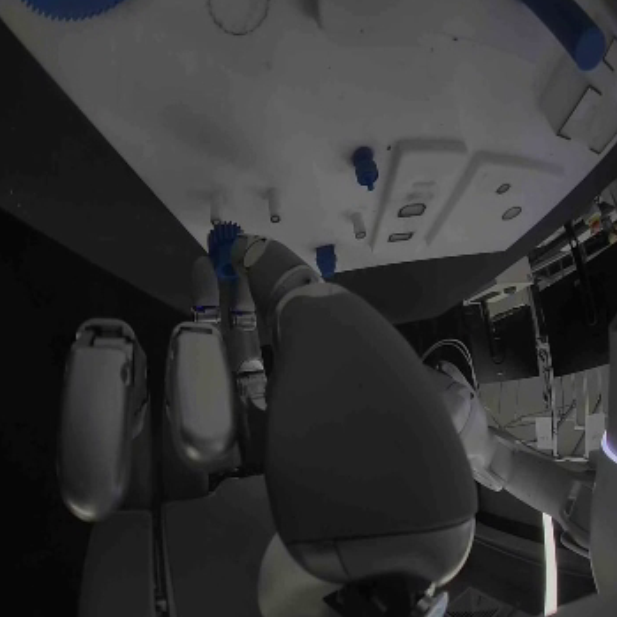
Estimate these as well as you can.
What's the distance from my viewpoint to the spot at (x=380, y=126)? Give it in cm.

12.4 centimetres.

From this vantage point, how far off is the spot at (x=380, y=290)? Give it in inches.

15.3 inches.

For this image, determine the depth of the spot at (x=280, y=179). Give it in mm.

150 millimetres.

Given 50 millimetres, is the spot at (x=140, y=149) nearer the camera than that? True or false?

False.

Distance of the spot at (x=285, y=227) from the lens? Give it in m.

0.199 metres.

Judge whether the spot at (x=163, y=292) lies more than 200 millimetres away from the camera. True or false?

True.

